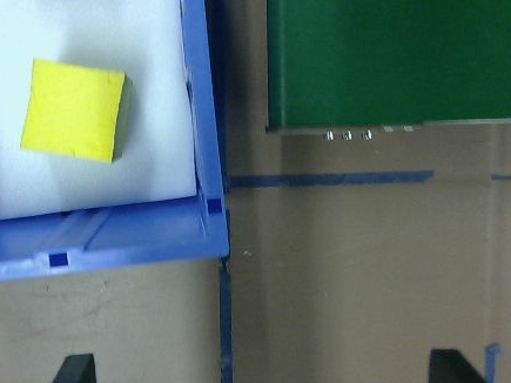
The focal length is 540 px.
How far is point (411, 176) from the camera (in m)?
0.469
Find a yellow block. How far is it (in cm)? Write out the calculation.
Position in the image: (73, 109)
Endpoints: (66, 154), (80, 66)
Span in pixels = sqrt((80 - 66)**2 + (154 - 66)**2) = 89 px
Physical span ~ 5.9 cm
Depth = focal length * physical span / span in pixels = 540 * 5.9 / 89 = 35.8 cm
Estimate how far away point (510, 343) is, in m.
0.486
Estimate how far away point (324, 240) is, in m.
0.470
